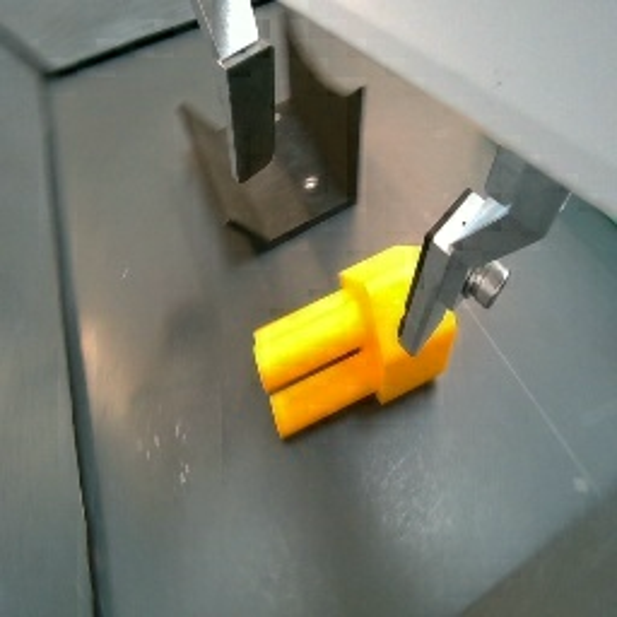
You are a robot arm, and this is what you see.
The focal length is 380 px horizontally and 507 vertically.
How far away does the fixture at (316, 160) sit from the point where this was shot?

31.7 cm

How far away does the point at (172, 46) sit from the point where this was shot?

43.2 cm

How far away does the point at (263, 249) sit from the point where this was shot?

28.6 cm

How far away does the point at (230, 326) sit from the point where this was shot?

25.7 cm

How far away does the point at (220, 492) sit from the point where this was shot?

20.9 cm

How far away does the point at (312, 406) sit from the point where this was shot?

20.8 cm

